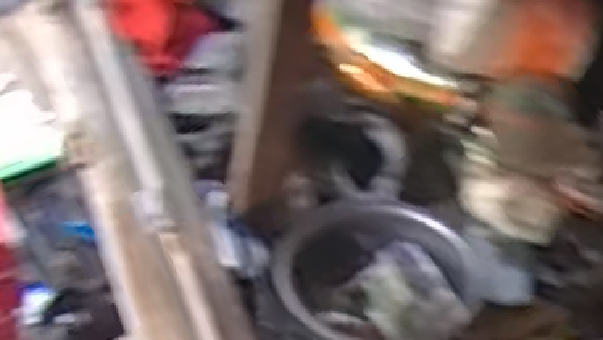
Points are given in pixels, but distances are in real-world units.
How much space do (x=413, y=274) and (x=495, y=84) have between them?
21.0 cm

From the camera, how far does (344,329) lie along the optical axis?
1059mm

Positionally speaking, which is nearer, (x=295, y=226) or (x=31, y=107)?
(x=295, y=226)

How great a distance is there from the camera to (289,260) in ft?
3.66

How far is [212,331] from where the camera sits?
109.8cm

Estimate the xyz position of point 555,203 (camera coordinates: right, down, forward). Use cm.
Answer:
(23.4, 3.1, 109.1)

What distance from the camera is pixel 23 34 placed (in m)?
2.25

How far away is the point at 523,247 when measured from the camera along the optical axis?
1.15m

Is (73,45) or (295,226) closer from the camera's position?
(295,226)

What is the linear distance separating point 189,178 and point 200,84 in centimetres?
12.1

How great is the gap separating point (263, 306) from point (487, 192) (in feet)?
0.80

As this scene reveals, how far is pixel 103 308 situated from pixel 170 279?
0.72 metres

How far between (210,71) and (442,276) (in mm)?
345

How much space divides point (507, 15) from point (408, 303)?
292 mm

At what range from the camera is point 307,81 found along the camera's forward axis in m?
1.19

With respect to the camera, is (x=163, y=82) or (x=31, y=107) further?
(x=31, y=107)

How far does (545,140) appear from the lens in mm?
1080

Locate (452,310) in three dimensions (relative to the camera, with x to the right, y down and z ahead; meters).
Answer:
(0.137, 0.128, 1.075)

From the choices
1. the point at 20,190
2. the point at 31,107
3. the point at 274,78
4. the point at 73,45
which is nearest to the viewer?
the point at 274,78

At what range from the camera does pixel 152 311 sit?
1168 mm

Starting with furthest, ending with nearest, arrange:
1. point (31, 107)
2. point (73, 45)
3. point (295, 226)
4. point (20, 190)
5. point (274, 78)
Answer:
1. point (31, 107)
2. point (20, 190)
3. point (73, 45)
4. point (295, 226)
5. point (274, 78)

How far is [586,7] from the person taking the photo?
1.32 m

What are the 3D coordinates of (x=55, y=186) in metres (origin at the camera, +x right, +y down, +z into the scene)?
(-0.393, 0.026, 1.824)
